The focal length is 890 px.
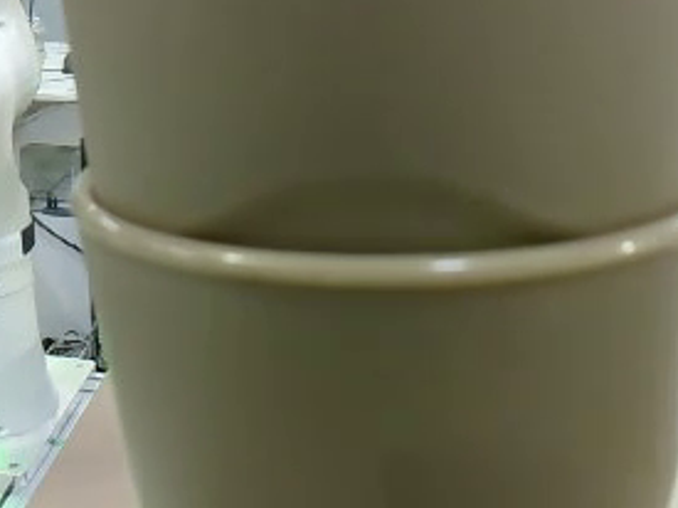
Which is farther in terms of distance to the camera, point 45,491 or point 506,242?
point 45,491

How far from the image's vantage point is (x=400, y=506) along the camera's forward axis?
0.276ft

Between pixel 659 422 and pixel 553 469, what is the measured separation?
0.050ft

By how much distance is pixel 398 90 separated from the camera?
6.9 centimetres

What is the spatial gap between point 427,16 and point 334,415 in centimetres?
3.7

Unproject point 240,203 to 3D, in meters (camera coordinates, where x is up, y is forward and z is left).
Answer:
(0.004, 0.075, 0.009)

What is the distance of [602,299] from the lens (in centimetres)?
7.7

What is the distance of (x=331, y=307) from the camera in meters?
0.075

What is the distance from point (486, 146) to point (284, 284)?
0.021m

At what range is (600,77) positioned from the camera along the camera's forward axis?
70 mm

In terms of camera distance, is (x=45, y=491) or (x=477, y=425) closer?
(x=477, y=425)

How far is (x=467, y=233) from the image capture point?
2.89 inches

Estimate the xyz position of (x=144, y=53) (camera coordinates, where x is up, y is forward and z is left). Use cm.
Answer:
(1.8, 7.5, 1.7)

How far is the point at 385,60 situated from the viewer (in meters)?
0.068

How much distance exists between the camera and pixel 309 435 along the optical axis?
0.267 feet

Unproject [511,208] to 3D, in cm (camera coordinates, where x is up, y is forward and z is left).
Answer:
(0.4, 7.3, -1.5)

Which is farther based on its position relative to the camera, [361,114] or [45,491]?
[45,491]

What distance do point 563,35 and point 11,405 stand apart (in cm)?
83.9

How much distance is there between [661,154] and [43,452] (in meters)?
0.830

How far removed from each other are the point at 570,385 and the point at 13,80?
0.750 meters

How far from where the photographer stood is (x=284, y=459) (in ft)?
0.274
